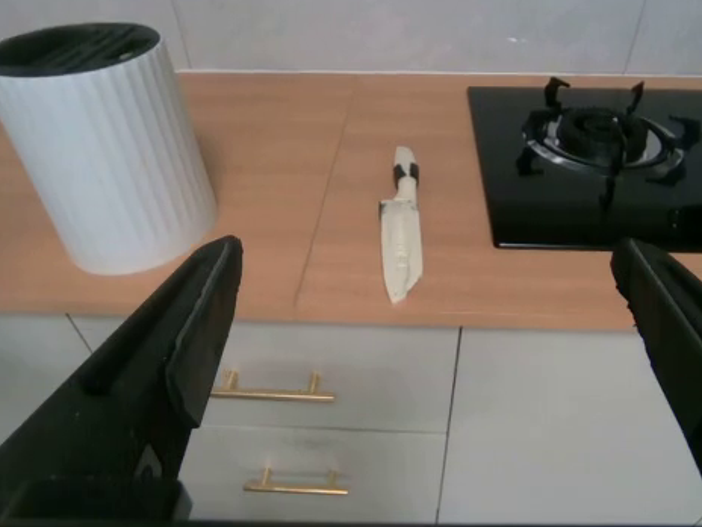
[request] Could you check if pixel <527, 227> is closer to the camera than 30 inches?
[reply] Yes.
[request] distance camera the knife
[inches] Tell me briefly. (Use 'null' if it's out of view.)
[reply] It's roughly 20.3 inches from the lens.
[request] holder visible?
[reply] Yes.
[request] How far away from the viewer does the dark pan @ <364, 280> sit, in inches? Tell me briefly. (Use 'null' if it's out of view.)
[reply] null
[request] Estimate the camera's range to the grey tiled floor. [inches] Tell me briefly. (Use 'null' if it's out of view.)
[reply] null
